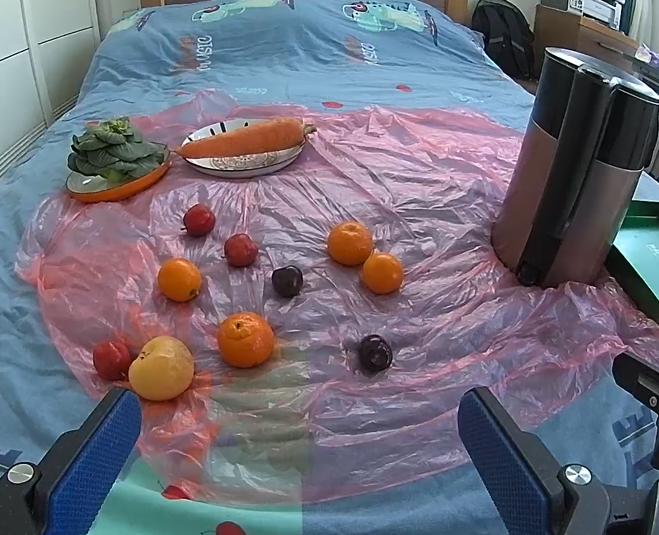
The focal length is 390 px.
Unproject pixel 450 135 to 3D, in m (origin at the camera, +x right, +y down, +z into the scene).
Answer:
(0.216, -0.233, 0.638)

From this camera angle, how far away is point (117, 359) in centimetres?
27.5

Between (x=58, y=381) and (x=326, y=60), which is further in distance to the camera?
(x=326, y=60)

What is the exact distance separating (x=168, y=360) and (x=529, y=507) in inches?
10.19

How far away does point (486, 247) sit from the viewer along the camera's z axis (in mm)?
421

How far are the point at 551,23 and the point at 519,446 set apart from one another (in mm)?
2237

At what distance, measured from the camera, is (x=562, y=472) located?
66mm

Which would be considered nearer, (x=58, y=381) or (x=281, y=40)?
(x=58, y=381)

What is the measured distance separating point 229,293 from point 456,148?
432 mm

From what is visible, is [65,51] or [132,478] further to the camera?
[65,51]

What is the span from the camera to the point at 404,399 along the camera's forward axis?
27.2cm

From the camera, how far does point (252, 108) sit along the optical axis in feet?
2.199

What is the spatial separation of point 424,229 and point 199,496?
34.3 cm

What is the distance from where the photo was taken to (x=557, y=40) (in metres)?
1.482

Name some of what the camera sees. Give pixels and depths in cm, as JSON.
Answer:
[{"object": "pink plastic sheet", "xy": [358, 207], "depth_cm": 44.7}, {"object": "small red fruit", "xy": [111, 359], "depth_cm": 27.3}, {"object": "yellow apple", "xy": [161, 367], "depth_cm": 26.1}, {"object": "bed", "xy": [269, 36], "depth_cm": 106.7}, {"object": "carrot plate", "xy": [243, 163], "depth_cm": 53.6}]

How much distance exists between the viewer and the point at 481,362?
11.78 inches

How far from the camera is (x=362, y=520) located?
20.4cm

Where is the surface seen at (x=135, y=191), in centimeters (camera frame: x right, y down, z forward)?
(-26.6, -10.7, 48.5)
